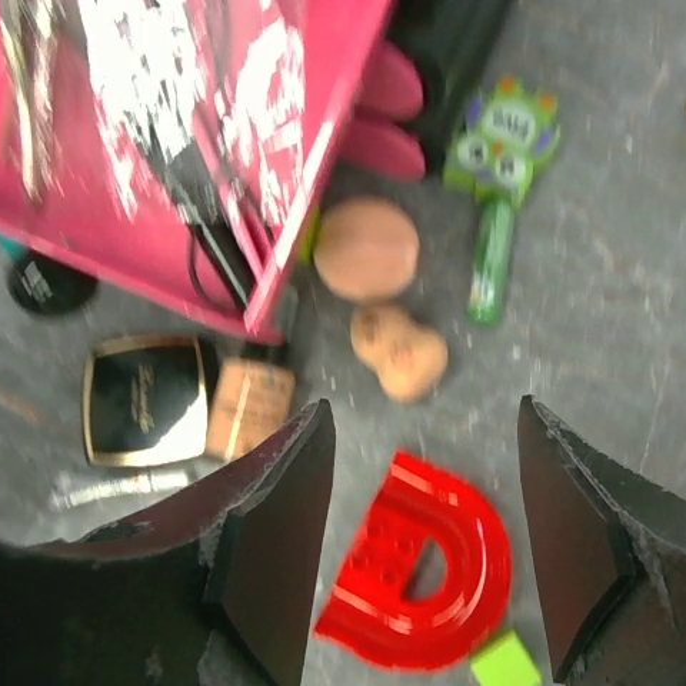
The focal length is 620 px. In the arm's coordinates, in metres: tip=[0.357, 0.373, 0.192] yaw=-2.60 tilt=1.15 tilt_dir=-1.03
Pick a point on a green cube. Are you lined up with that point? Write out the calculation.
Green cube: pixel (503, 653)
Spot straight below the gripper: (428, 465)
Gap right in the image: about 0.035 m
Gap up in the image: about -0.085 m
Image right, in the arm's axes = (cos(yaw), sin(yaw)) = (cos(-2.60), sin(-2.60)) = (-0.857, -0.516)
Image up, in the arm's axes = (-sin(yaw), cos(yaw)) = (0.516, -0.857)
Move = gap right * image right + gap up * image up = 0.035 * (-0.857, -0.516) + (-0.085) * (0.516, -0.857) = (-0.074, 0.055) m
Target = tip + move = (0.357, 0.373) + (-0.074, 0.055) = (0.283, 0.428) m
Length of the move = sqrt((-0.074)^2 + 0.055^2) = 0.092 m
Lined up (within 0.02 m)? 0.092 >= 0.02, so no
